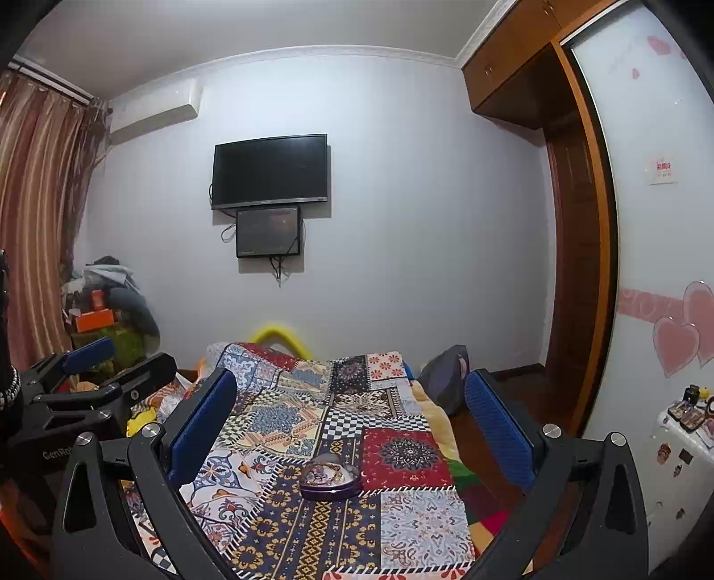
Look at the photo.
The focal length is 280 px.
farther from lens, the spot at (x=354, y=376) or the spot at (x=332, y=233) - the spot at (x=332, y=233)
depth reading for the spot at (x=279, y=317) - 5.5 feet
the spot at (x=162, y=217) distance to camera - 5.1 feet
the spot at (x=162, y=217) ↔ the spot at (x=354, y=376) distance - 5.4 feet
